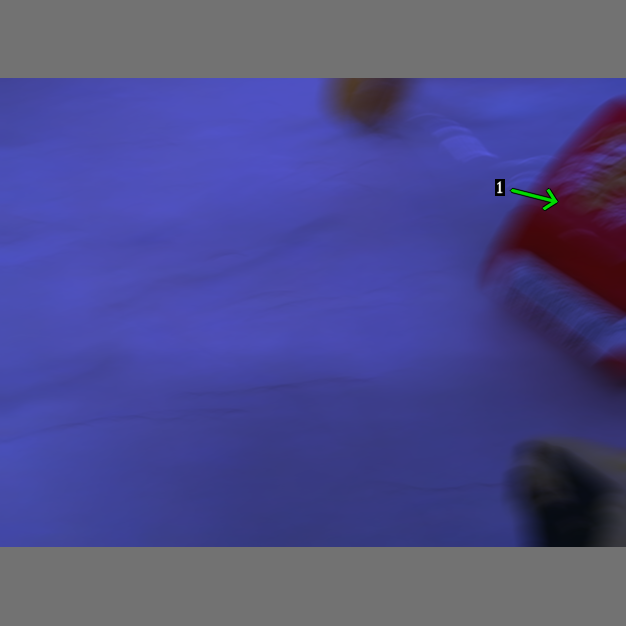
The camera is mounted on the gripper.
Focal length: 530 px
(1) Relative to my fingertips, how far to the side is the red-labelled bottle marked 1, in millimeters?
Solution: right 75 mm
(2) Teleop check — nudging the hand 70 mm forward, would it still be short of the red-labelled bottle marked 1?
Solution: no
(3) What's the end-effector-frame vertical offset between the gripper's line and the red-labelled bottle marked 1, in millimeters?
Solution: up 30 mm
